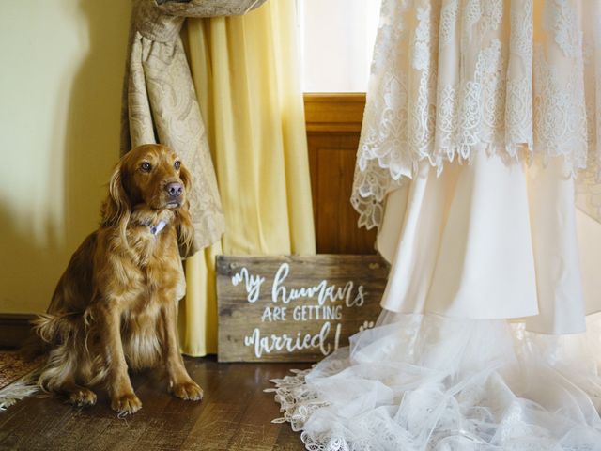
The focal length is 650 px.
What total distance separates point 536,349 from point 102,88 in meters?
1.48

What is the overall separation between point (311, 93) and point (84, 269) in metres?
0.85

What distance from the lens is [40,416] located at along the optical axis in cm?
163

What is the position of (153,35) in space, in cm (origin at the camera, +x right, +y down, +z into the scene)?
(-41, -53, 182)

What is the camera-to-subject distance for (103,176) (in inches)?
82.4

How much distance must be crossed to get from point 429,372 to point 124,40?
132 cm

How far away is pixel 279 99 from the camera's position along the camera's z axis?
75.2 inches

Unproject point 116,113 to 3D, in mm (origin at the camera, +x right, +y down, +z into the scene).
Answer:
(-579, -354, 2062)

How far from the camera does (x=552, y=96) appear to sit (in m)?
1.45

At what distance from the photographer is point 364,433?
56.4 inches

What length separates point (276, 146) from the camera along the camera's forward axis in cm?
191

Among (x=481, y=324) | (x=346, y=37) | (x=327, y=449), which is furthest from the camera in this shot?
(x=346, y=37)

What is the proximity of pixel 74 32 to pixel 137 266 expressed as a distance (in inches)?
33.0

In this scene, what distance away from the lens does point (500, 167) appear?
1.55m

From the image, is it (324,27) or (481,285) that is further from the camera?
(324,27)

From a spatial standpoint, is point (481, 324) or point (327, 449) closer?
point (327, 449)

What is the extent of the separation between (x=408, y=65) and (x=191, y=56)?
672 mm

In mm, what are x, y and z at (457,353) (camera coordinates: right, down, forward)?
(403, 329, 1678)

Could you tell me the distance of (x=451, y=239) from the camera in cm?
160

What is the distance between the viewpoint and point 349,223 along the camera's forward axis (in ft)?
6.79

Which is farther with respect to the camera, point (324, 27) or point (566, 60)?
point (324, 27)

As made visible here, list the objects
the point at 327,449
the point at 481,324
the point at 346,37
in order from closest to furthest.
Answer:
the point at 327,449, the point at 481,324, the point at 346,37

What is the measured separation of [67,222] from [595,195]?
5.17 feet
